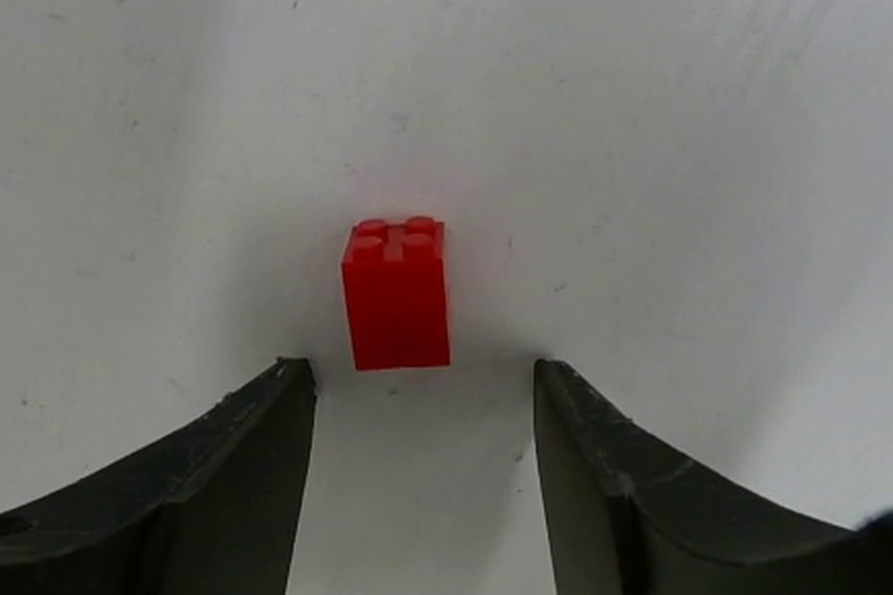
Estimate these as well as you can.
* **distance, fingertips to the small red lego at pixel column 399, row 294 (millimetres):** 28
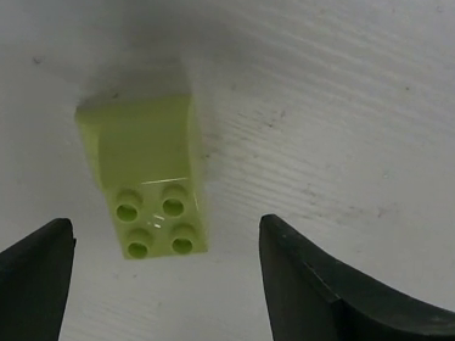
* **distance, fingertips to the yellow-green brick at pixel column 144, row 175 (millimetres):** 20
